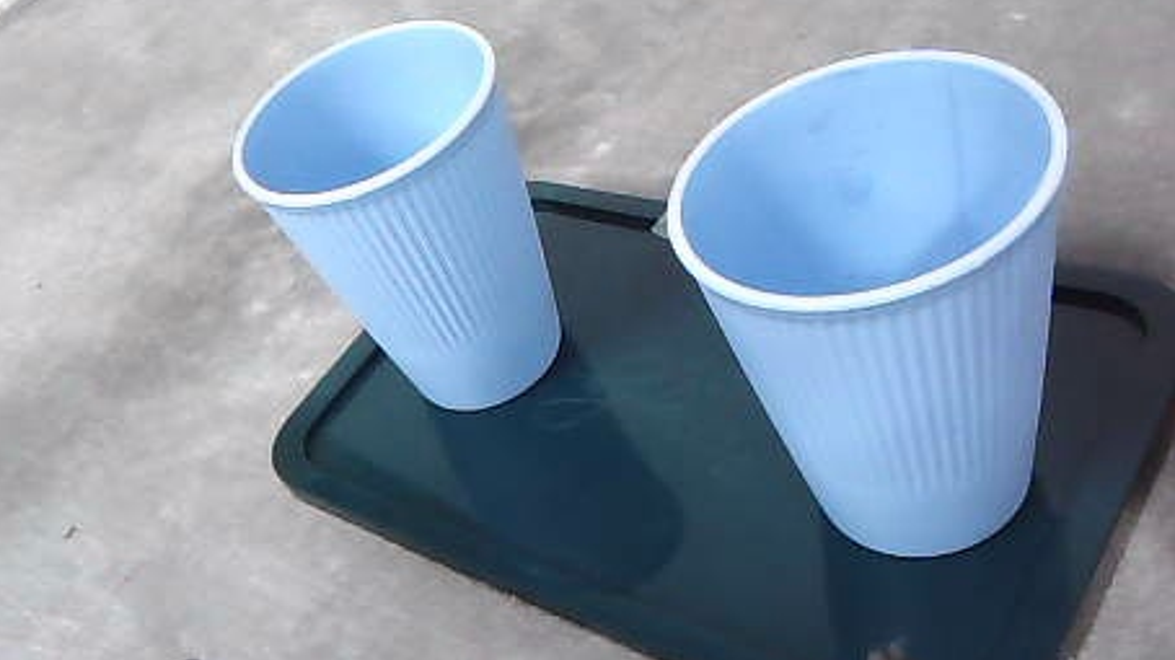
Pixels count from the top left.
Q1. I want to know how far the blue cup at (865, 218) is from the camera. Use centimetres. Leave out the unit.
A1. 29.4

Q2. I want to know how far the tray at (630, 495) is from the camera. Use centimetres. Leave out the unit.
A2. 35.2

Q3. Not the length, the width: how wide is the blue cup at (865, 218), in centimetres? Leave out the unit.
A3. 7.5

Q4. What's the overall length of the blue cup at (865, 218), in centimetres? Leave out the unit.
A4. 11.8

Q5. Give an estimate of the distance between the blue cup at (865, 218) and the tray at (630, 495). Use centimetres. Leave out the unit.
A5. 10.9

